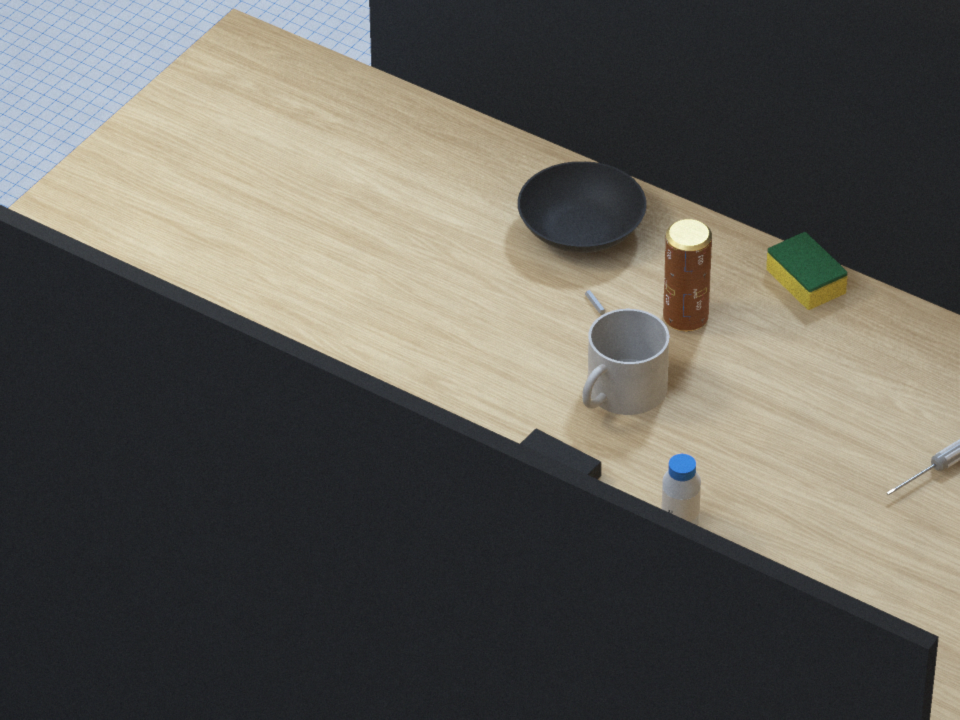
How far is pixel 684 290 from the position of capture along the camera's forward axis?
4626 millimetres

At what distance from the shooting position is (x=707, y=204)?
530.2cm

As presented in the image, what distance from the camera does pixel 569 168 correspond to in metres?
4.832

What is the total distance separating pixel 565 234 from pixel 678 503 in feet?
1.660

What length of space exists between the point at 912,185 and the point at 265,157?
82.2 cm

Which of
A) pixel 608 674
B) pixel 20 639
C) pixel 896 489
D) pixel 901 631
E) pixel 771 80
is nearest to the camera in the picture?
pixel 901 631

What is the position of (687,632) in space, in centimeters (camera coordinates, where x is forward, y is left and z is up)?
(402.7, -20.8, -27.3)

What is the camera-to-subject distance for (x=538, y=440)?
451.1cm

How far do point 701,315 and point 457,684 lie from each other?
0.600 m

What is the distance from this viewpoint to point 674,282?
4.624 meters

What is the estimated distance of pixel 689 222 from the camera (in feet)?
15.130

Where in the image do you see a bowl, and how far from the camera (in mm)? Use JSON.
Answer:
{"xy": [581, 206], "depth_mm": 4830}

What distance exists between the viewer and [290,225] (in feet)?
15.796

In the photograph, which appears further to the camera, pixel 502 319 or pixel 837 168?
pixel 837 168

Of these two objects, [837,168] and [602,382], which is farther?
[837,168]

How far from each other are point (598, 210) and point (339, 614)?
0.713m

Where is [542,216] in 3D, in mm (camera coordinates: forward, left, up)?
(4810, -75, 172)

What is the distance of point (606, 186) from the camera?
15.846 ft

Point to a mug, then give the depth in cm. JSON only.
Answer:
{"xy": [627, 362], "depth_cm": 452.2}
